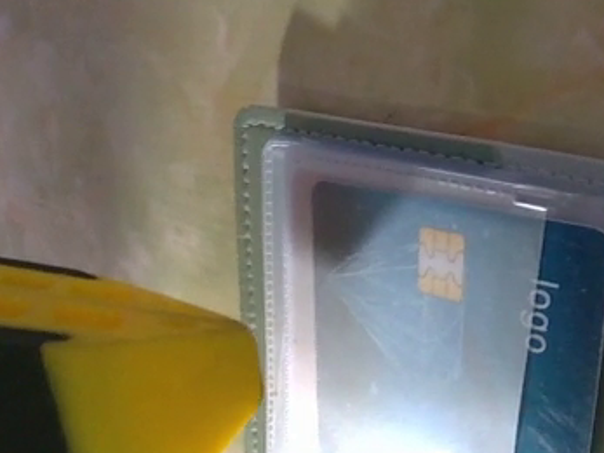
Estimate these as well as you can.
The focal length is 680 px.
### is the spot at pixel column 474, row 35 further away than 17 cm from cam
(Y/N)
N

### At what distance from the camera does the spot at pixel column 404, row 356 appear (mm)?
122 mm

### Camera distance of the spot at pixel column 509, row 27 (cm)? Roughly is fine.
10 cm

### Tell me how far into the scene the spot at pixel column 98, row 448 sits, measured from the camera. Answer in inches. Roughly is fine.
4 in

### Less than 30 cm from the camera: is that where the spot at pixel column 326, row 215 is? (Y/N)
Y

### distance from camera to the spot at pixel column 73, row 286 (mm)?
126 mm

